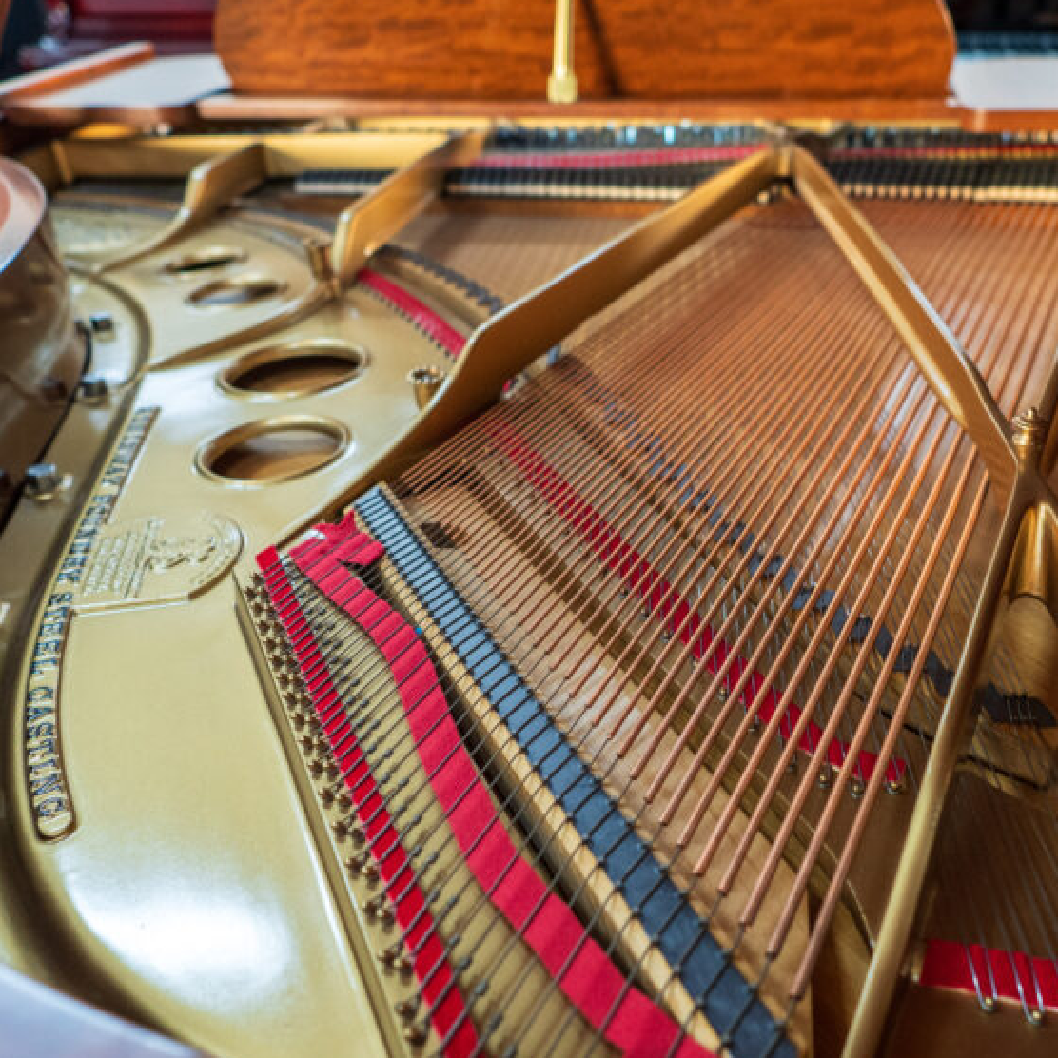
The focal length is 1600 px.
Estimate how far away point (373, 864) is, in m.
0.909
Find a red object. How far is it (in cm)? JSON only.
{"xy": [518, 881], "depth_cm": 88.5}
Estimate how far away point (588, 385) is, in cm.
137.7
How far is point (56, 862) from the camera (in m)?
0.916
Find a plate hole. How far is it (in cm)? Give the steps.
Location: (273, 450)
Endpoints: (196, 461), (345, 438)
Size in the image = √((345 - 196)² + (461 - 438)²) = 151 px
True size ≈ 12.9 cm
Depth = focal length × true size / size in the image = 1600 × 12.9 / 151 = 136.7 cm
